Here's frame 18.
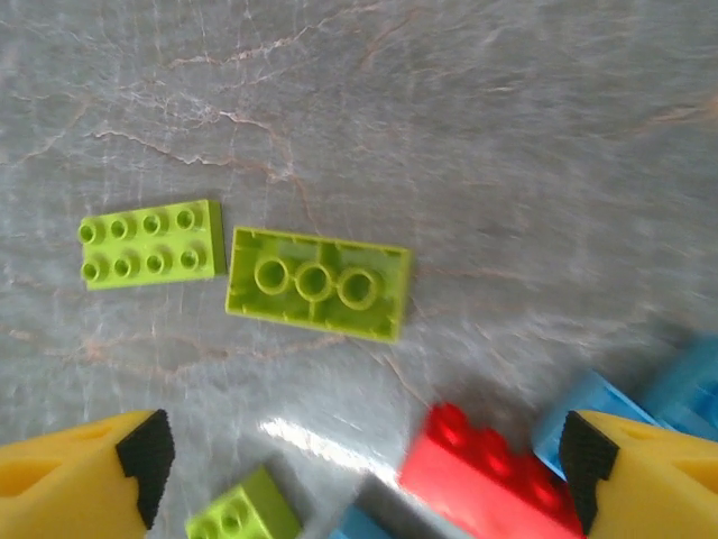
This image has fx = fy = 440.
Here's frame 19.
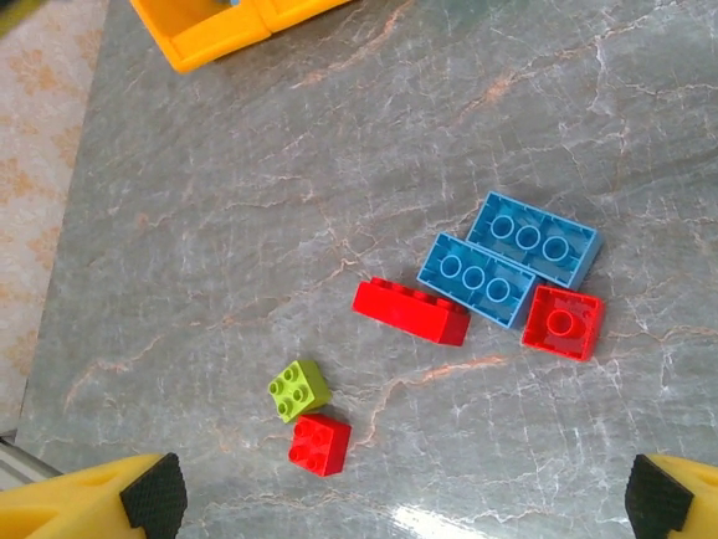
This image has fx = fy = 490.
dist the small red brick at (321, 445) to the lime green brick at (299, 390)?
~38 mm
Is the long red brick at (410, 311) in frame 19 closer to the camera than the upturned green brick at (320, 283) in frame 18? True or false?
false
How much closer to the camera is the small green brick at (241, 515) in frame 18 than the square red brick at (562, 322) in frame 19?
80 mm
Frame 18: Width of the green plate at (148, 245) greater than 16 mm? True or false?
true
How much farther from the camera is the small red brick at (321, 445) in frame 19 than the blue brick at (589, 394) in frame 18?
175 mm
